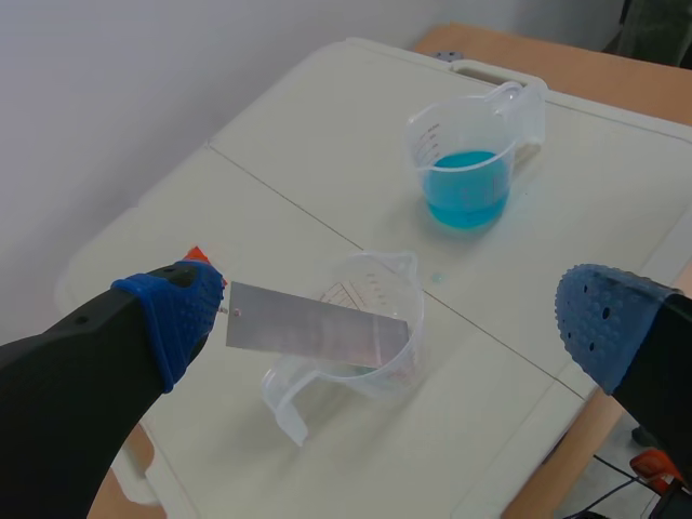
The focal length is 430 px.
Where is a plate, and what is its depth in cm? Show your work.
Pixel: (315, 325)
Edge pixels: (311, 357), (321, 301)
Apparent size = √((321 − 311)² + (357 − 301)²) = 57 px
True size ≈ 4.2 cm
Distance from the camera = focal length × true size ÷ apparent size = 430 × 4.2 ÷ 57 = 31.7 cm
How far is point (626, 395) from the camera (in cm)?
8.7
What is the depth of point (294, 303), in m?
0.296
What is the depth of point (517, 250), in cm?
36.2
